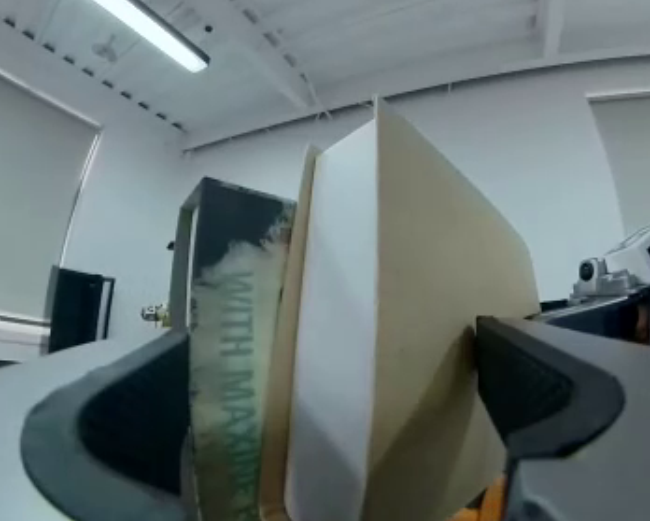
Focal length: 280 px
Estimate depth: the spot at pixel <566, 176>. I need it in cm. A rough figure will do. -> 135 centimeters from the camera.
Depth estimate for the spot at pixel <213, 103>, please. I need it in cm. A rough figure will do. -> About 244 centimeters from the camera.
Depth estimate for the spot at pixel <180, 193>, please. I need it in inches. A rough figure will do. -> I'd estimate 128 inches.
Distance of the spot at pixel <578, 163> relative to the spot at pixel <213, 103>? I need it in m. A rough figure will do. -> 3.13 meters
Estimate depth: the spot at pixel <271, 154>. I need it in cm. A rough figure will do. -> Approximately 252 centimeters.
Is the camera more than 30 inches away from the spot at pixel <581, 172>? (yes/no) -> Yes.
